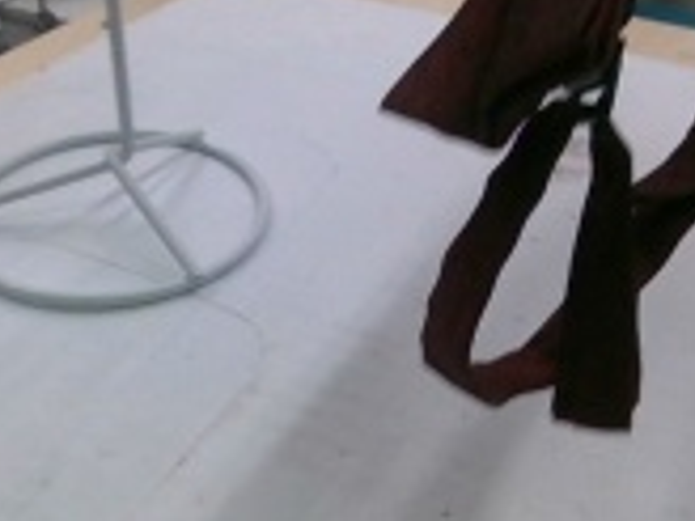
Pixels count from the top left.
(1) Guess how far the surface at [44, 27] is from the lens. Roughly is fine. Tell me briefly.
Solution: Roughly 83 inches.
(2) Which is further into the scene, the surface at [247, 451] or the surface at [582, 74]? Answer in a sentence.
Solution: The surface at [247, 451] lies farther out.
(3) Which sits further from the lens, the surface at [408, 404] or the surface at [14, 91]? Tell me briefly.
Solution: Looks like the surface at [14, 91].
(4) How much distance separates the camera from the surface at [116, 480]? Roughly is fine. Answer in a sentence.
Solution: It's 11 inches away.
(5) what is distance of the surface at [247, 497] to the camera
Roughly is fine. Answer in a sentence.
Solution: I'd estimate 11 inches.
(6) Straight-line distance, the surface at [408, 404] to the surface at [14, 91]? Roughly is fine. Tell me briefly.
Solution: Looks like 12 inches.
